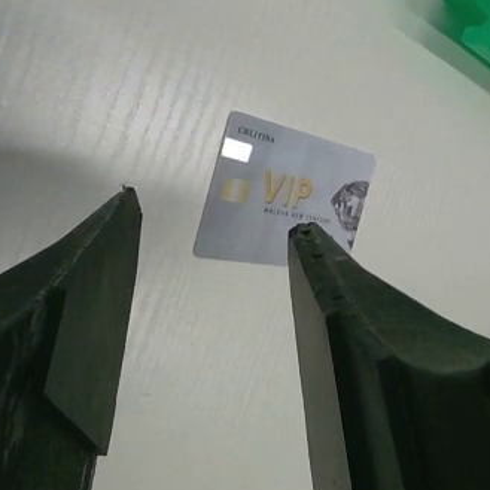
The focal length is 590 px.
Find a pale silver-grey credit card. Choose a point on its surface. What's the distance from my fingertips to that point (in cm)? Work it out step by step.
Where the fingertips would meet: pixel (217, 235), depth ≈ 14.9 cm
Pale silver-grey credit card: pixel (279, 177), depth ≈ 22.6 cm
Forward = object depth − fingertip depth = 22.6 − 14.9 = 7.7 cm
Right of the fingertips ≈ 2.1 cm
Down from the fingertips ≈ -1.3 cm
Straight-line distance = √(forward² + right² + down²) = √(7.7² + 2.1² + (-1.3)²) = 8.1 cm
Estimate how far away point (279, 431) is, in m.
0.253
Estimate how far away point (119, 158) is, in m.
0.181
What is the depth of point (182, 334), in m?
0.210
